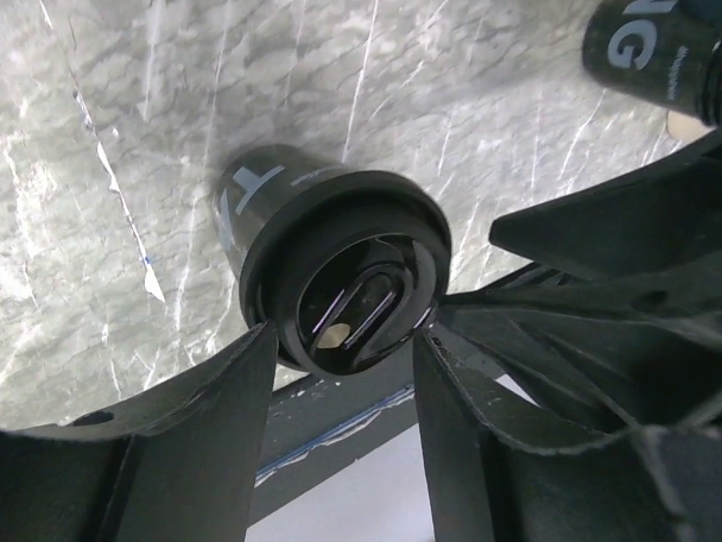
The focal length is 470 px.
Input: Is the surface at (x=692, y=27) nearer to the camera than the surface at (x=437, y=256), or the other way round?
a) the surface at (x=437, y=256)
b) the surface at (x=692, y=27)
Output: a) the surface at (x=437, y=256)
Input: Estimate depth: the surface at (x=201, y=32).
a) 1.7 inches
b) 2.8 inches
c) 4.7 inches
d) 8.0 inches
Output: d) 8.0 inches
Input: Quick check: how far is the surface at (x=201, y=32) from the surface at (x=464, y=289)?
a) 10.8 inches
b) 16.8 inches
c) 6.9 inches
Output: a) 10.8 inches
